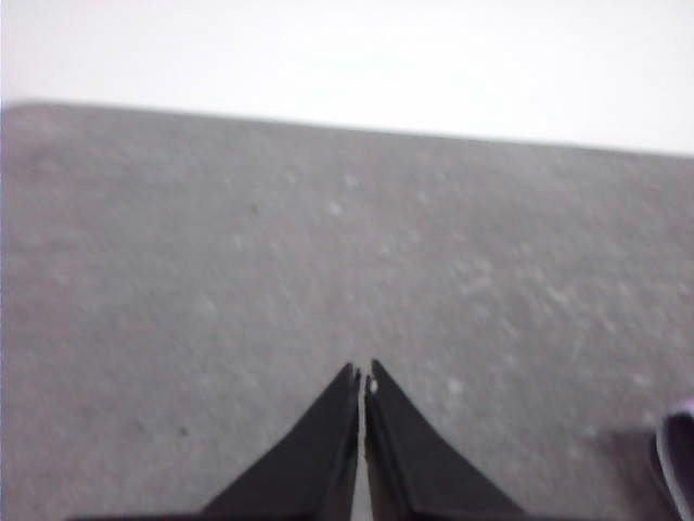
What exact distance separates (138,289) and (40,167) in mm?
248

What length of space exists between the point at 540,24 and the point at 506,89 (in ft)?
0.29

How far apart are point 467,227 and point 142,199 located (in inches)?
12.14

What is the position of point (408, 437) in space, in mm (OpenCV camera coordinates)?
(8, 32, 88)

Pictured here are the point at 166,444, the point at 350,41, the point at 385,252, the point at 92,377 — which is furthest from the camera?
the point at 350,41

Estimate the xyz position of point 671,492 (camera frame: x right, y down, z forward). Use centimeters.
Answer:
(14.6, 10.9, 23.2)

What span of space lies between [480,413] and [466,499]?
223 mm

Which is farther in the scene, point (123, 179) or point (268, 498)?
point (123, 179)

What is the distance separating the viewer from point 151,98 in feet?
2.19

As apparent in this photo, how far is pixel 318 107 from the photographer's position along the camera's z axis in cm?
68.6

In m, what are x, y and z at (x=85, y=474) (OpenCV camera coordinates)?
(-0.125, 0.097, 0.224)

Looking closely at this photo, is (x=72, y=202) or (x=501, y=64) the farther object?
(x=501, y=64)

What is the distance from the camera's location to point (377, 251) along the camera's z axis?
0.42 m

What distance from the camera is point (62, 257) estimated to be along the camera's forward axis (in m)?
0.36

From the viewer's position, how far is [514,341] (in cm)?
33.9

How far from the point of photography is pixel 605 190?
604mm

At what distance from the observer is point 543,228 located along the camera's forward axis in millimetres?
497

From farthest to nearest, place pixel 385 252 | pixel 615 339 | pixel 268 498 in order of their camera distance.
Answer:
pixel 385 252, pixel 615 339, pixel 268 498

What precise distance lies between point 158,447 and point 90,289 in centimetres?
14.9

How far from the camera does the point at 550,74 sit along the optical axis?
676 millimetres

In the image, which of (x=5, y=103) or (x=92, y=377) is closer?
(x=92, y=377)

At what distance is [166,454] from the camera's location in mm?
237

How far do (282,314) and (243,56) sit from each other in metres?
0.44
